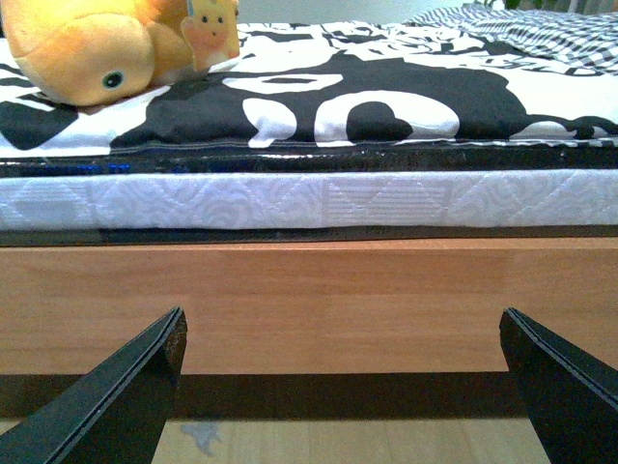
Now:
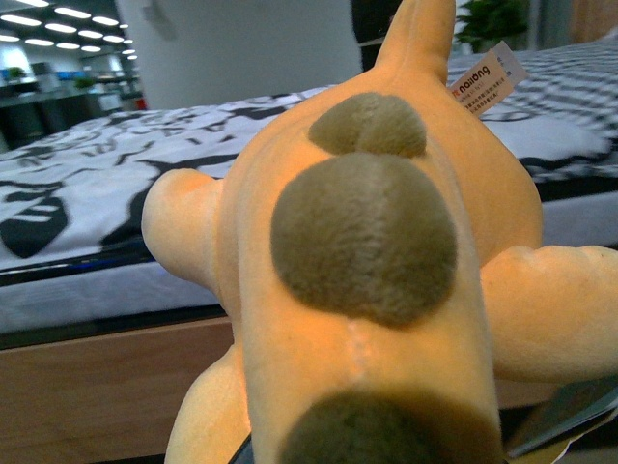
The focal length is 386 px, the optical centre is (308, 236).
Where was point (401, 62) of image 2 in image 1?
out of view
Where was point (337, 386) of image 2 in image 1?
moved
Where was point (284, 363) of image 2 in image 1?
moved
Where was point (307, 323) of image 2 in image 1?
moved
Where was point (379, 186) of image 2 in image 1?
out of view
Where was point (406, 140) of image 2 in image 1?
moved
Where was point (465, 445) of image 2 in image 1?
on the gripper
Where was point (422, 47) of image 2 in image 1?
out of view
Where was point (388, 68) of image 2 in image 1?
out of view
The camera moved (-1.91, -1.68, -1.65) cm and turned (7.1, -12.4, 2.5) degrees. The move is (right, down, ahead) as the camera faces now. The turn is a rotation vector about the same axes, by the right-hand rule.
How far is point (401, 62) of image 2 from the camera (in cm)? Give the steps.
Same point in image 1: out of view, so can't triangulate
Depth ≈ 14.9 cm
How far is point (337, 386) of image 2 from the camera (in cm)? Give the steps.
Same point in image 1: it moved, so can't triangulate
Depth ≈ 5.3 cm
